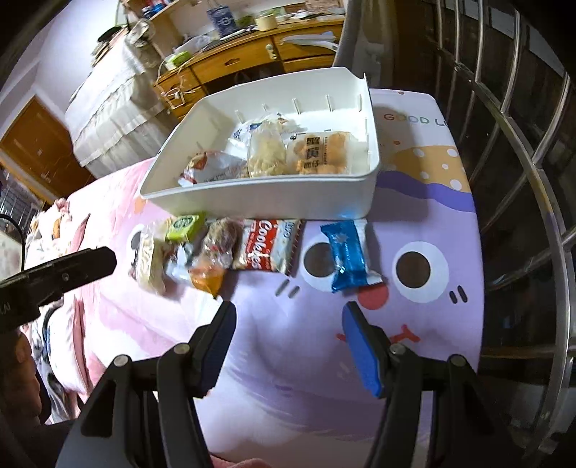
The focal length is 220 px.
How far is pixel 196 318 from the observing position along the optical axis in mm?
255

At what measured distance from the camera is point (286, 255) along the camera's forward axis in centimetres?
23.6

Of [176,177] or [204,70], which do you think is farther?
[204,70]

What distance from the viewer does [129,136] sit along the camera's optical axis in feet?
3.870

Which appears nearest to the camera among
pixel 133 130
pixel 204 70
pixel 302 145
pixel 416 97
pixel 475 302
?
pixel 475 302

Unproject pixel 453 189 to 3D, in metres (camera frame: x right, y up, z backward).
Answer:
(0.212, 0.076, -0.219)

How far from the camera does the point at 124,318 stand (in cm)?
29.7

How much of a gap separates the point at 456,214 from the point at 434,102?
0.870 ft

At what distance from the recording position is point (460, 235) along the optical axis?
0.198 m

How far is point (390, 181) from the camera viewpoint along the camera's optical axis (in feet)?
0.817

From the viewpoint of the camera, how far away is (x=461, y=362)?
0.059 metres

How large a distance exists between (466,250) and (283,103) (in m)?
0.367

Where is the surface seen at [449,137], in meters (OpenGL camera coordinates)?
(0.255, 0.176, -0.248)

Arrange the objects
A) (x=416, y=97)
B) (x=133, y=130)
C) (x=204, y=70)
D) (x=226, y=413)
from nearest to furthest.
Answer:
(x=226, y=413) → (x=416, y=97) → (x=204, y=70) → (x=133, y=130)

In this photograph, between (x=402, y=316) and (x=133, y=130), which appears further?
(x=133, y=130)

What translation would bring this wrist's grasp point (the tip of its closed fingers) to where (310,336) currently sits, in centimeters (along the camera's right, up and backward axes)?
(2.1, -5.3, -8.1)

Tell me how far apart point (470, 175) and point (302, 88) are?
39.9 cm

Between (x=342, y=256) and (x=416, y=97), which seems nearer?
(x=342, y=256)

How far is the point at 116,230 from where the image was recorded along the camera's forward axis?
639 mm

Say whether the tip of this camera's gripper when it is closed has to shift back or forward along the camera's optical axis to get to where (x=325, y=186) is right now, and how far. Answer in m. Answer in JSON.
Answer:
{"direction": "forward", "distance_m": 0.053}

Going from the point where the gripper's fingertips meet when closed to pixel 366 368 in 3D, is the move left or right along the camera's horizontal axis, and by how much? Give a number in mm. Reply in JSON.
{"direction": "right", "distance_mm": 31}

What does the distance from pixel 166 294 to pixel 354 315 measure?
0.281m

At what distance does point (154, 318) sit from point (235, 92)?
1.337 ft

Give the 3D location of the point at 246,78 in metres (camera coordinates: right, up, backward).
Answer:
(-0.301, 1.214, -1.215)

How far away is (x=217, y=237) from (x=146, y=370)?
19.5cm

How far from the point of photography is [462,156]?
0.383 m

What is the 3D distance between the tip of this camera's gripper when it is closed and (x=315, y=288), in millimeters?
103
